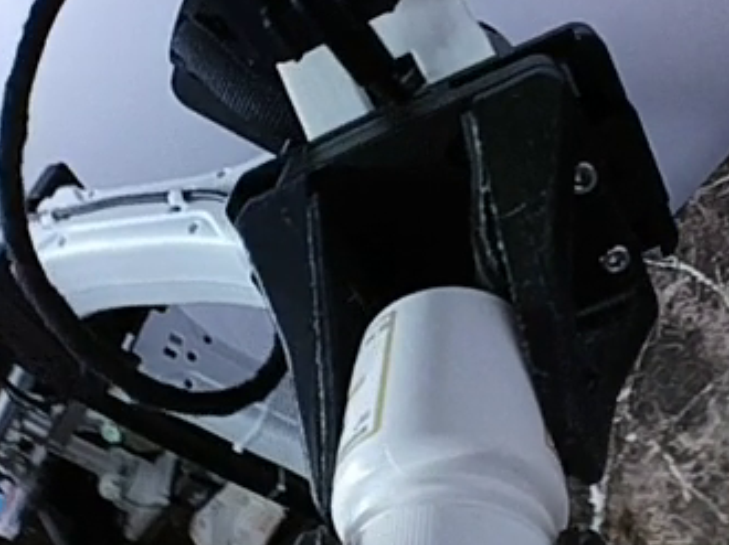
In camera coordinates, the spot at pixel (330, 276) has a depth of 5.7 in.
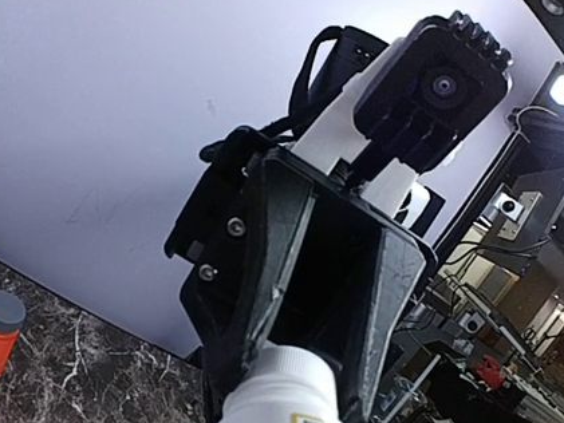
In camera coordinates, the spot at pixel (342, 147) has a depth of 7.2 in.
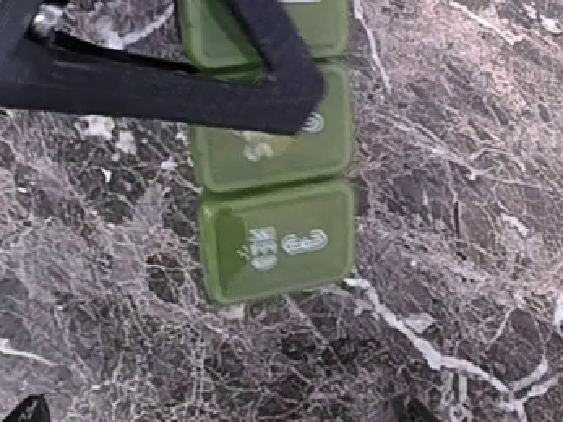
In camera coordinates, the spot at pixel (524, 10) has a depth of 11.3 in.
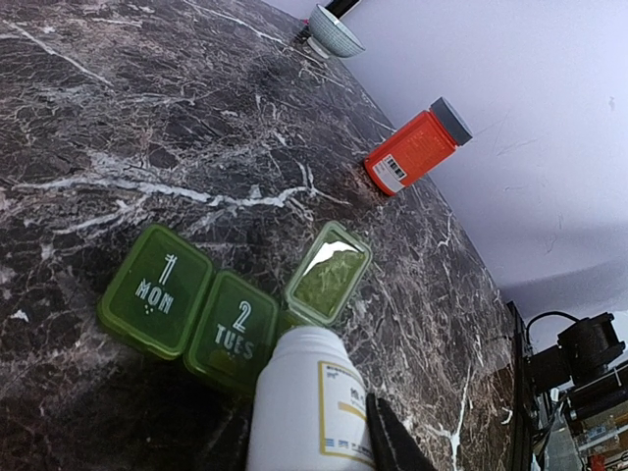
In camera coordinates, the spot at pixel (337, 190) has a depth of 10.5 in.
